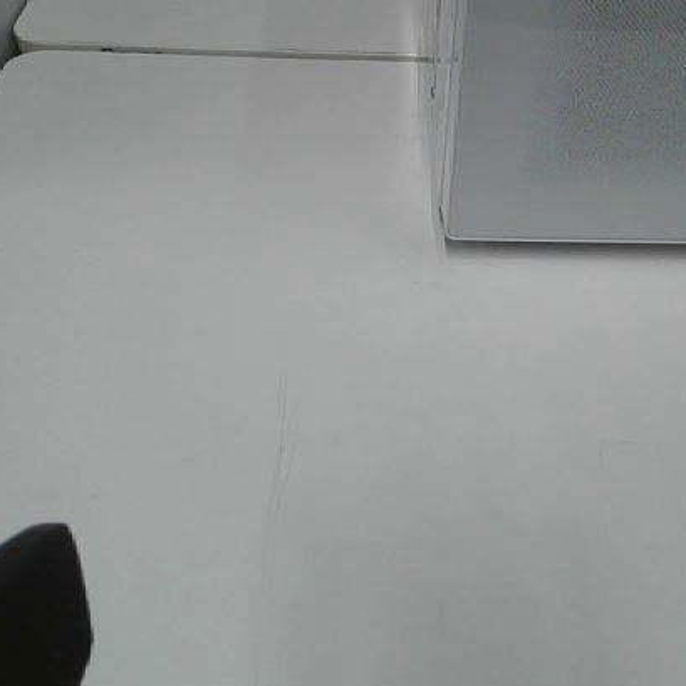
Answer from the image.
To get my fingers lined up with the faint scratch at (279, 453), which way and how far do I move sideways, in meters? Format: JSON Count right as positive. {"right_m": -0.072}
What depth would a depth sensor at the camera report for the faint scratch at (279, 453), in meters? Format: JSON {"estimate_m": 0.452}
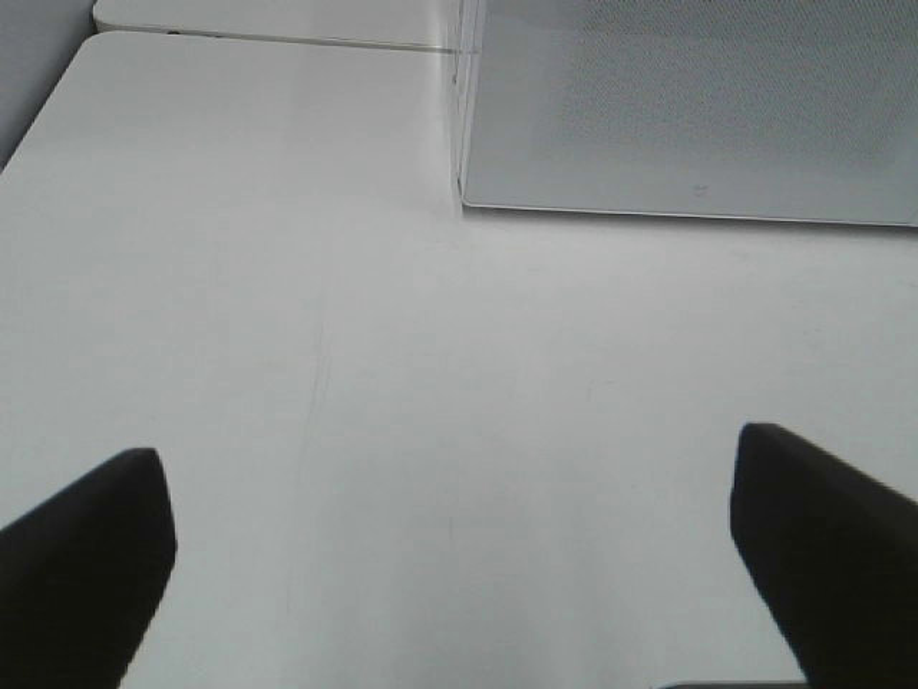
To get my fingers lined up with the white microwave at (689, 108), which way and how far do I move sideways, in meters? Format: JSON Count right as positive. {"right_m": 0.159}
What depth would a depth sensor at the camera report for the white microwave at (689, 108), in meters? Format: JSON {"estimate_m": 0.468}
